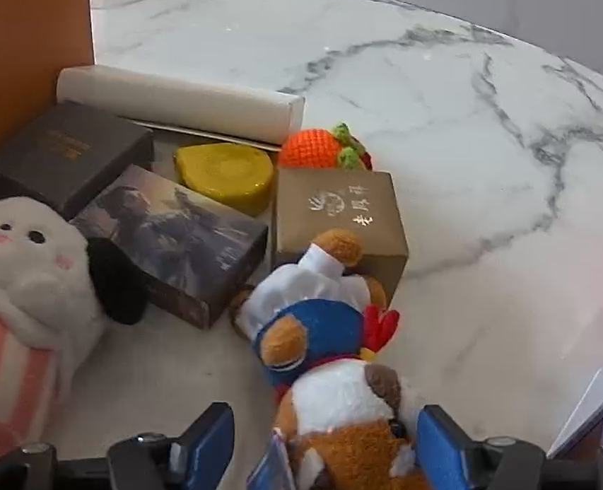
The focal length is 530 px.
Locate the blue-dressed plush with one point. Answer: column 308, row 309
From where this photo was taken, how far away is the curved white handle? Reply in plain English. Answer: I don't see any curved white handle in this image.
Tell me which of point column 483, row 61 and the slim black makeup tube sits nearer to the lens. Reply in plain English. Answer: The camera can't see the slim black makeup tube from here.
